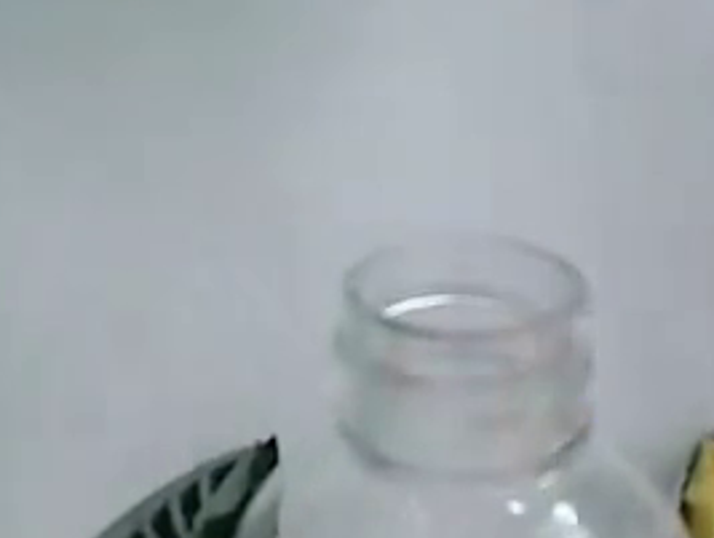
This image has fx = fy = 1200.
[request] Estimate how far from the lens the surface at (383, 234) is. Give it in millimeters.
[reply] 227
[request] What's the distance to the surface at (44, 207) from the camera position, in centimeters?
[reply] 22.7
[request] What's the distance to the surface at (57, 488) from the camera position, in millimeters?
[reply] 222
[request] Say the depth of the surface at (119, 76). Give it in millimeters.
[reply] 229
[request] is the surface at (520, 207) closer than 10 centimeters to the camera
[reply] nope
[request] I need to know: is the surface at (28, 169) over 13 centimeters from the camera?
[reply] yep
